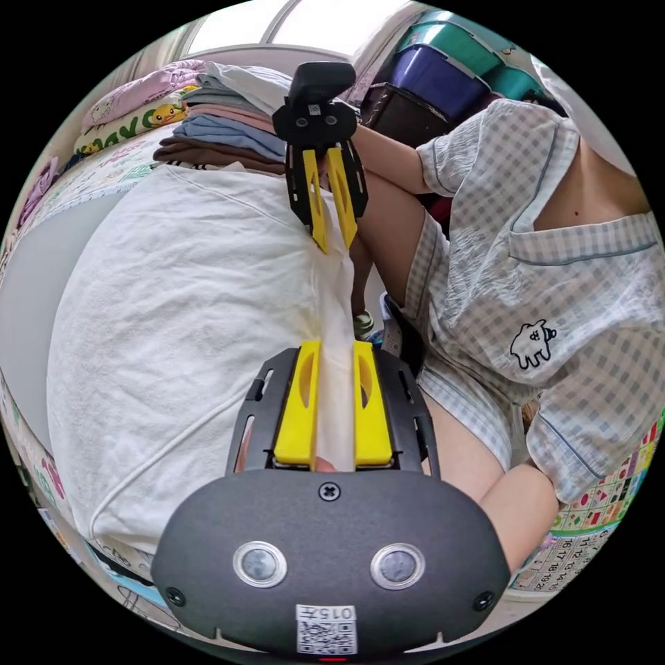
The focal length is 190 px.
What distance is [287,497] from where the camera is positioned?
43 millimetres

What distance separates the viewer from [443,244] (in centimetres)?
30.2

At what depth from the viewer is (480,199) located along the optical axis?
16.6cm

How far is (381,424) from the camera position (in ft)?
0.235

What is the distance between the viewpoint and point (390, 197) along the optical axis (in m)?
0.271

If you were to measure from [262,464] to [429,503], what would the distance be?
2.16 inches

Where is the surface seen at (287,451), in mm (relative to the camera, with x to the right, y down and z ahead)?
(-18, 40, 62)

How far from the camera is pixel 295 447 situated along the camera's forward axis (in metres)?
0.063

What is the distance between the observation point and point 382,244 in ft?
1.058

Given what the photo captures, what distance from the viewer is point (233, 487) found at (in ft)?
0.141

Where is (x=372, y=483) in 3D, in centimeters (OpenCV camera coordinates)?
(1.0, 4.1, 4.6)

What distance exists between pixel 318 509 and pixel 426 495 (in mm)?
31

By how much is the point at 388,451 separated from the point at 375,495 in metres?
0.020

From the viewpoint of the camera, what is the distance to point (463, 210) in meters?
0.200

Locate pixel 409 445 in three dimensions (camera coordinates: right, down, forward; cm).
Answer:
(2.7, 3.9, 6.2)
